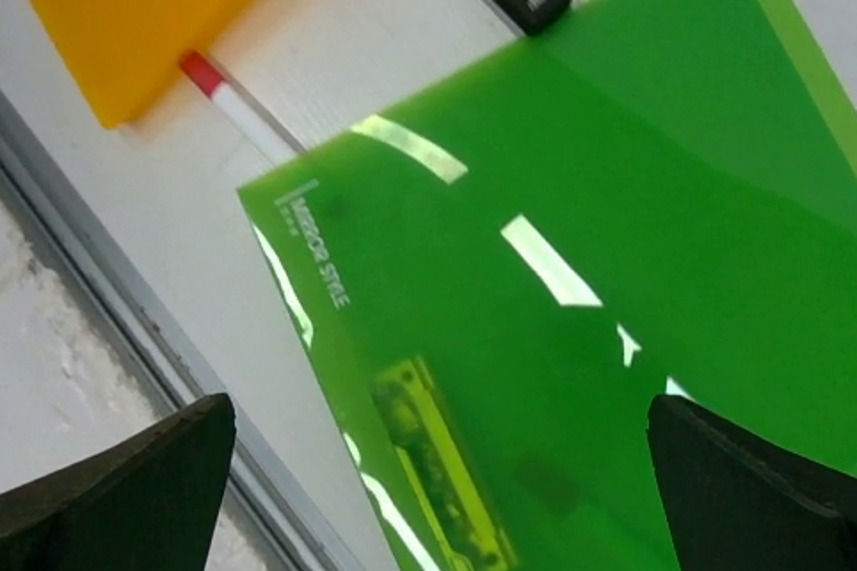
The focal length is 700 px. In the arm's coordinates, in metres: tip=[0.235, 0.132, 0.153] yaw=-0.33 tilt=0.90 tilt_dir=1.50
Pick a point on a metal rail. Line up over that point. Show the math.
Metal rail: pixel (84, 246)
Spot straight below the gripper: (553, 363)
Error right in the picture: about -0.260 m
Error up in the picture: about 0.060 m
Picture right, in the arm's axes = (cos(yaw), sin(yaw)) = (cos(-0.33), sin(-0.33)) = (0.946, -0.324)
Picture up, in the arm's axes = (-sin(yaw), cos(yaw)) = (0.324, 0.946)
Move = error right * picture right + error up * picture up = -0.260 * (0.946, -0.324) + 0.060 * (0.324, 0.946) = (-0.227, 0.141) m
Target = tip + move = (0.235, 0.132) + (-0.227, 0.141) = (0.008, 0.273) m
Distance to move = sqrt((-0.227)^2 + 0.141^2) = 0.267 m
Already lined up (within 0.02 m)? 0.267 >= 0.02, so no
